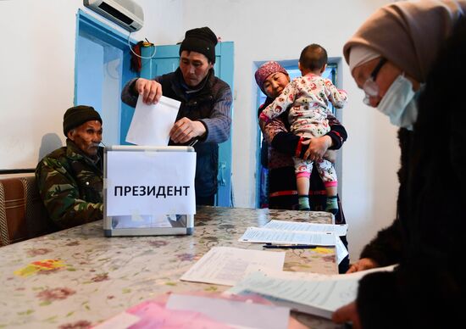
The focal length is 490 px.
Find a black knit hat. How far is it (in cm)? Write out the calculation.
Position in the image: (79, 117)
Edges: (63, 123), (97, 111)
Apparent size = √((97 − 63)² + (123 − 111)²) = 36 px
True size ≈ 16.6 cm
Depth = focal length × true size ÷ apparent size = 490 × 16.6 ÷ 36 = 225.9 cm
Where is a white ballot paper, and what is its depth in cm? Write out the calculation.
Position in the image: (305, 289)
Edges: (227, 291), (391, 269)
Apparent size = √((391 − 227)² + (291 − 269)²) = 165 px
True size ≈ 35.1 cm
Depth = focal length × true size ÷ apparent size = 490 × 35.1 ÷ 165 = 104.2 cm
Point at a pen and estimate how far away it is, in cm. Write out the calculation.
Position in the image: (289, 246)
Edges: (263, 246), (315, 247)
Apparent size = √((315 − 263)² + (247 − 246)²) = 52 px
True size ≈ 14.7 cm
Depth = focal length × true size ÷ apparent size = 490 × 14.7 ÷ 52 = 138.5 cm
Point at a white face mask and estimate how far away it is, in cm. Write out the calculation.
Position in the image: (400, 103)
Edges: (398, 75), (402, 127)
Apparent size = √((402 − 398)² + (127 − 75)²) = 52 px
True size ≈ 11.1 cm
Depth = focal length × true size ÷ apparent size = 490 × 11.1 ÷ 52 = 104.6 cm
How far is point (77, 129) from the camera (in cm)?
228.3
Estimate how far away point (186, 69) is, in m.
2.209
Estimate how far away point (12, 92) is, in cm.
220.0
